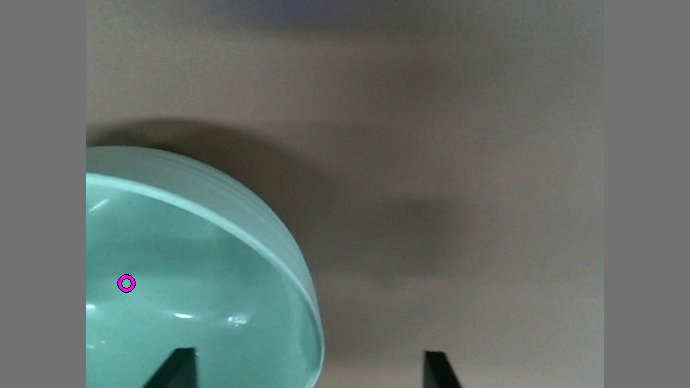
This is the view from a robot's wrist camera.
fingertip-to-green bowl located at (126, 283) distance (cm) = 9.6
